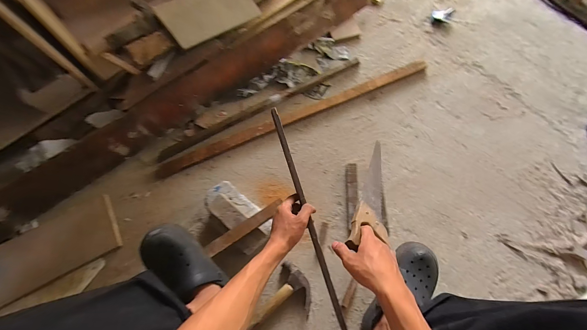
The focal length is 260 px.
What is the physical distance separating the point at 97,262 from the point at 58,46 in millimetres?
677

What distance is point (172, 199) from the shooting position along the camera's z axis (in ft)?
2.742

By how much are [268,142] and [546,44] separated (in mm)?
1081

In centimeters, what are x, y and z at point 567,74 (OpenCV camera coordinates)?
(96.8, -31.8, 92.0)

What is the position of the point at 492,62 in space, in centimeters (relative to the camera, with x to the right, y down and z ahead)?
(71.4, -36.7, 93.4)

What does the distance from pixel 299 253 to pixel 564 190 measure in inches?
31.45

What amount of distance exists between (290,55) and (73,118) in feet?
2.623

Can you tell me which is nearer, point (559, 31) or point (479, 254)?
point (479, 254)

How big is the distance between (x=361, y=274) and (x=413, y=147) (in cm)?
58.3

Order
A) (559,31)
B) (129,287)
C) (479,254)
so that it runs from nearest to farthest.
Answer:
(129,287), (479,254), (559,31)

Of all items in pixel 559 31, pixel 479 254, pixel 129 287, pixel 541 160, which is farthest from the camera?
pixel 559 31

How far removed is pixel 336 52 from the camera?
99.2 centimetres

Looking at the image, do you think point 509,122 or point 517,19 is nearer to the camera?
point 509,122

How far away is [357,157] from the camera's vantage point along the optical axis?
84.1 centimetres

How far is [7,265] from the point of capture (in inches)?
29.10

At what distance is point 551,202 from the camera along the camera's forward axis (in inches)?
29.69

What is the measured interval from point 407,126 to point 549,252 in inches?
20.10

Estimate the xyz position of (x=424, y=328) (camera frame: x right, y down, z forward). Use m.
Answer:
(0.160, 0.201, 0.319)

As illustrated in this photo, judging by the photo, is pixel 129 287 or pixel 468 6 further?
pixel 468 6

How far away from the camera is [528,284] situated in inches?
26.75

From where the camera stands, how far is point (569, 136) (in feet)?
2.705

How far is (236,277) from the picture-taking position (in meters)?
0.403

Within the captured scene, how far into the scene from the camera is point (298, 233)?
1.621ft
